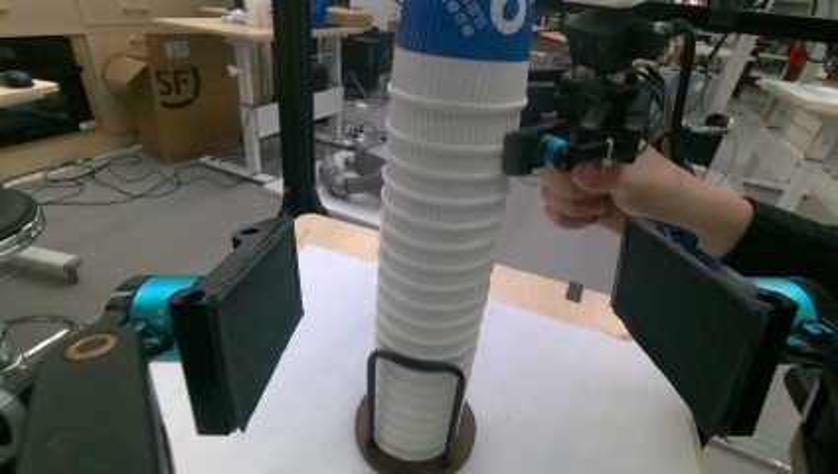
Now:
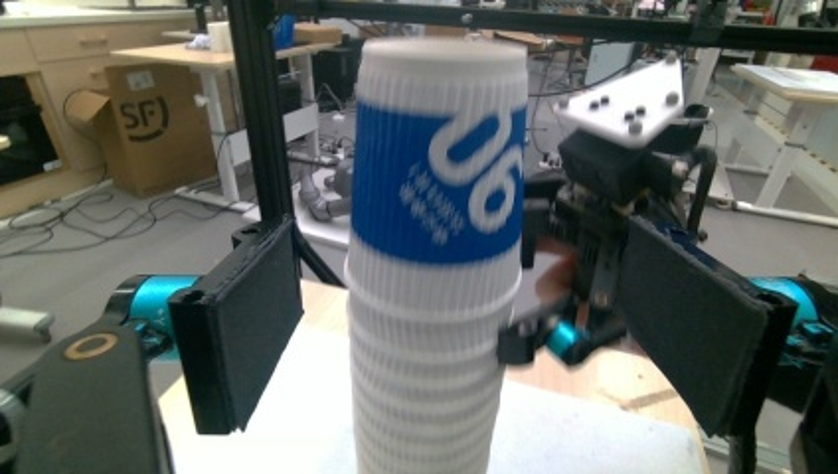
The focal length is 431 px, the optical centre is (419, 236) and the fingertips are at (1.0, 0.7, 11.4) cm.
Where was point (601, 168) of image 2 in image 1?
[598, 35]
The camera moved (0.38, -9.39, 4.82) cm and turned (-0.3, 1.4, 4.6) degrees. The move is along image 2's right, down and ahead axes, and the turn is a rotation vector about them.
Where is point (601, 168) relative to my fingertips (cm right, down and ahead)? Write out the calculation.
In image 1: (598, 35)
Lens distortion: small
Corrected for the turn = (598, 35) rotated by (0.3, -1.4, -4.6) degrees = (570, 21)
Disparity in y = 21 - 168 = -147 px
Pixels from centre = 21 - 236 = -215 px
Depth = (focal length * move down - pixels from centre * move ahead) / disparity = (431 * (-9.39) - (-215) * 4.82) / (-147) = (-4047.09 - (-1036.3)) / (-147) = -3010.79 / (-147) = 20.5 cm
Right of the camera = (x - centre x) * depth / focal length = (601 - 419) * 20.5 / 431 = 8.7 cm
Down from the camera = (y - centre y) * depth / focal length = (168 - 236) * 20.5 / 431 = -3.2 cm
From the fingertips = (right, down, depth) - fingertips = (8.7, -3.2, 20.5) - (1.0, 0.7, 11.4) = (7.7, -3.9, 9.1) cm
Between the fingers? no
